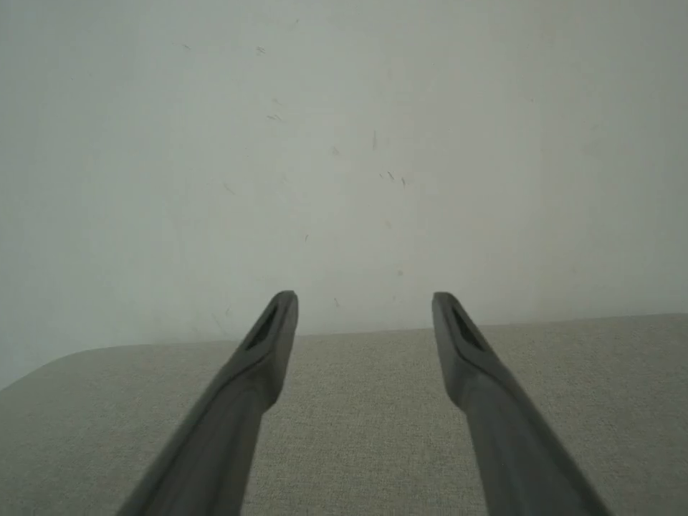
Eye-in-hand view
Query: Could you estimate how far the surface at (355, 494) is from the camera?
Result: 10.1 inches
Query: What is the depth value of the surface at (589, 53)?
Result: 16.5 inches
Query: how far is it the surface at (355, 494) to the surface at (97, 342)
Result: 32.6 inches
